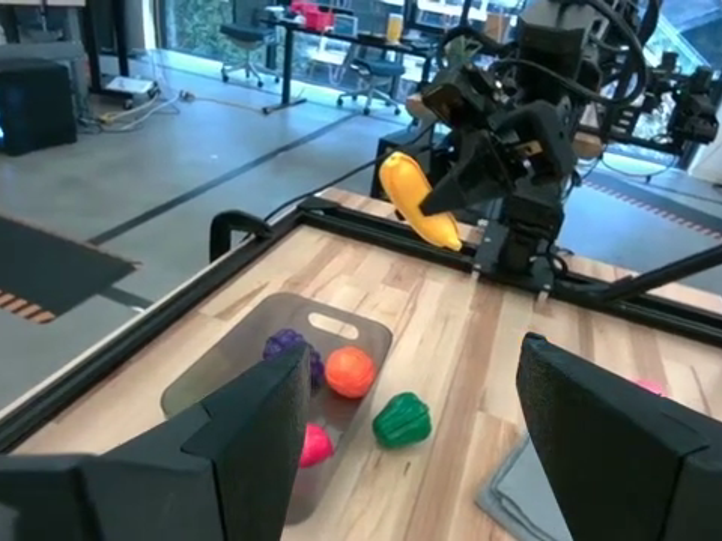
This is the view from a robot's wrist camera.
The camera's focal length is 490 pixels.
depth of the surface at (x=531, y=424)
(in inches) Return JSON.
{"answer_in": 3.8}
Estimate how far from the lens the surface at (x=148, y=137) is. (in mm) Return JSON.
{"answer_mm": 3681}
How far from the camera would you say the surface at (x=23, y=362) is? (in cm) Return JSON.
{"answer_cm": 160.9}
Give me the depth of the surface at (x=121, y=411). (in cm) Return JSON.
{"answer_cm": 45.4}
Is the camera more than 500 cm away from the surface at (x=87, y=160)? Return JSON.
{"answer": false}
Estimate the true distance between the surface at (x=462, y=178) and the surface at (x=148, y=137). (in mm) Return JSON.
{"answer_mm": 3810}
